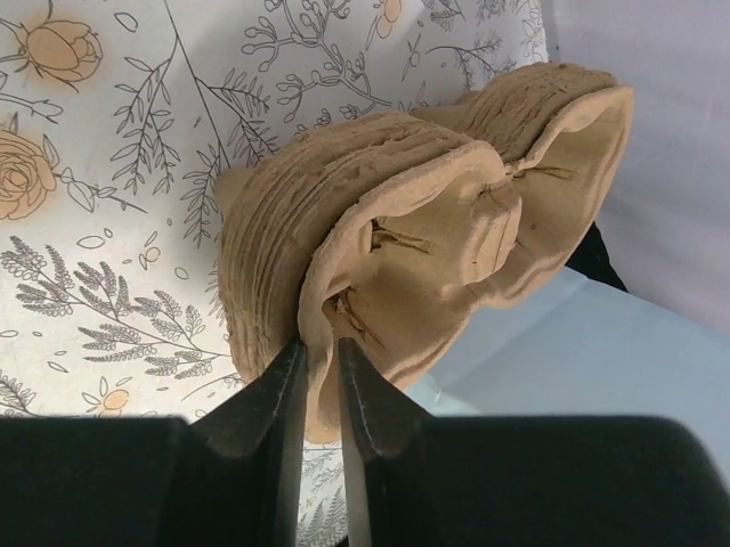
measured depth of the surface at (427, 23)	23 cm.
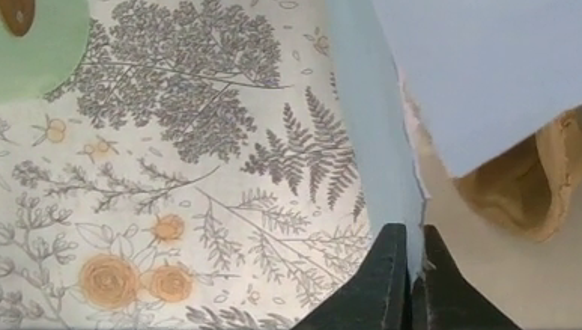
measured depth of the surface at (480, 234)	30 cm.
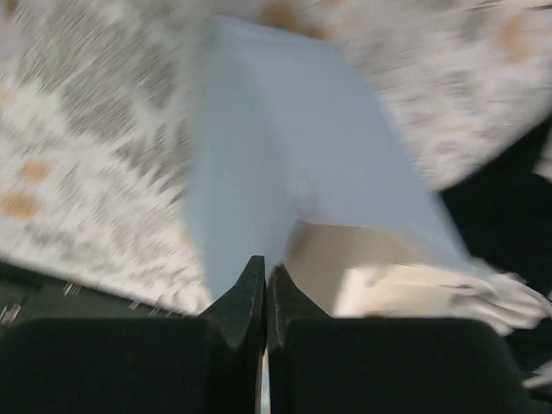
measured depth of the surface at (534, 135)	54 cm.
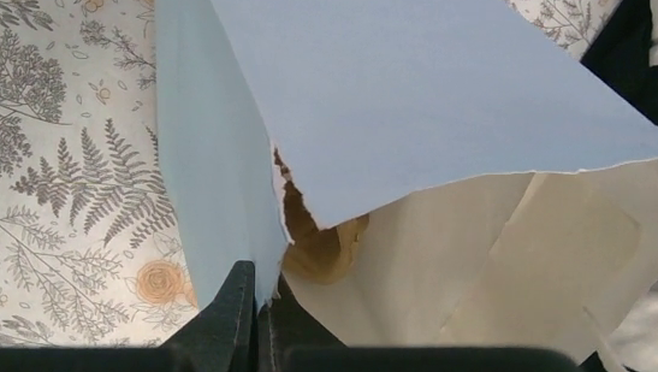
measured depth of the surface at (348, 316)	30 cm.
